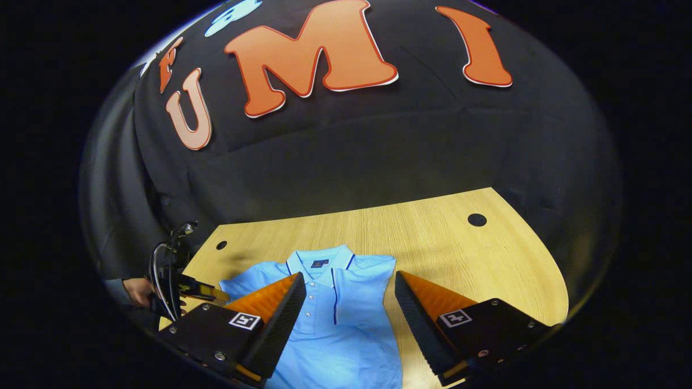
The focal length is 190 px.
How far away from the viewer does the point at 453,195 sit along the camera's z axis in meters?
0.482

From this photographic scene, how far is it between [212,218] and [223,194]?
21.7 centimetres

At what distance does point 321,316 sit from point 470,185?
1.728ft

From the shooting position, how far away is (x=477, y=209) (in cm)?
39.7

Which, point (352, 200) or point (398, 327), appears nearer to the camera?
point (398, 327)

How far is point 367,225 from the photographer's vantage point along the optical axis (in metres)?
0.472

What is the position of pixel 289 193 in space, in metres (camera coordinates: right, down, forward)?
(-0.163, -0.002, 0.515)

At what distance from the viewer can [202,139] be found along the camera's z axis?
405mm

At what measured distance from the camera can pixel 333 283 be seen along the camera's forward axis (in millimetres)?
320

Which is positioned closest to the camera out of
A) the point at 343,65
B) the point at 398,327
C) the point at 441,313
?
the point at 441,313

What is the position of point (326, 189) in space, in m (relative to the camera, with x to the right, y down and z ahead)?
(-0.053, -0.016, 0.494)

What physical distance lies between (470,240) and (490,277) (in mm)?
116

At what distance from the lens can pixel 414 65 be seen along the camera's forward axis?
0.250 m

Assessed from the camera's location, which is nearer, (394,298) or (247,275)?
(394,298)

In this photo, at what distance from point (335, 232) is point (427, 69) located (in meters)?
0.491

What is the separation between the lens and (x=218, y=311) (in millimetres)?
60

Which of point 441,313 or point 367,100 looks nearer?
point 441,313

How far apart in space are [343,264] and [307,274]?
0.270ft

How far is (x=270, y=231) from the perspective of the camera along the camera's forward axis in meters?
0.550

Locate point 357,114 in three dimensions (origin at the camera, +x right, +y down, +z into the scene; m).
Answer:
(0.023, -0.187, 0.344)

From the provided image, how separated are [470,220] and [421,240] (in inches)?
5.75

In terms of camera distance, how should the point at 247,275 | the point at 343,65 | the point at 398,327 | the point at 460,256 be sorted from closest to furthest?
the point at 398,327 → the point at 343,65 → the point at 460,256 → the point at 247,275

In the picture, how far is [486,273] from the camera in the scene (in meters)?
0.240
